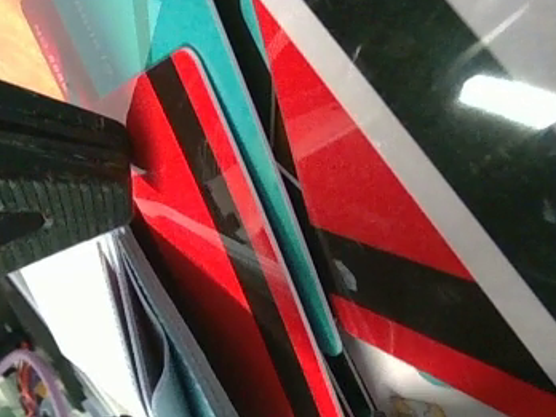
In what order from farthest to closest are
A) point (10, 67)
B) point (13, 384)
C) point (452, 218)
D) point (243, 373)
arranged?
1. point (13, 384)
2. point (10, 67)
3. point (243, 373)
4. point (452, 218)

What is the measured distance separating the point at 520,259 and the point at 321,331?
4.0 cm

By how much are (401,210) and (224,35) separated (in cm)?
3.0

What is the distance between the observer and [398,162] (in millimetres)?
63

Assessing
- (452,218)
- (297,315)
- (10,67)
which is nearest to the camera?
(452,218)

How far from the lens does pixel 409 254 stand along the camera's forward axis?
0.07 m

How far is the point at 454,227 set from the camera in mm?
61

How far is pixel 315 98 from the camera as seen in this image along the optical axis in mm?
68

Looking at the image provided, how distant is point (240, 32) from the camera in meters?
0.07

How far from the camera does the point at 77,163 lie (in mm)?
102

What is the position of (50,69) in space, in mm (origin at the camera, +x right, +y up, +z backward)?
(-54, 33, -148)

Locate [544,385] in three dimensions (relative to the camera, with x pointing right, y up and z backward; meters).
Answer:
(0.026, -0.018, -0.062)

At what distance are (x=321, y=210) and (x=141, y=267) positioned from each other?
6.4 cm

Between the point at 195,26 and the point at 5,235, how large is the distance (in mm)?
54

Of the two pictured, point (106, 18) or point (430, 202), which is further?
point (106, 18)

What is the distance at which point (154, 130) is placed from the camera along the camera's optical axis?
0.344 ft

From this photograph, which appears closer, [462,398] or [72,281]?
[462,398]

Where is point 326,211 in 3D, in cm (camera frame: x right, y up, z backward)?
(0.6, 0.0, -7.8)

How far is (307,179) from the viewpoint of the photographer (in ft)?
0.26

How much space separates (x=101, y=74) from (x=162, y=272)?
4.4 cm

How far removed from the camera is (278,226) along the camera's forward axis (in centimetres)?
8.6

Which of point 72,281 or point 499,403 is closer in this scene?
point 499,403

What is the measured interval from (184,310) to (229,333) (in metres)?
0.02
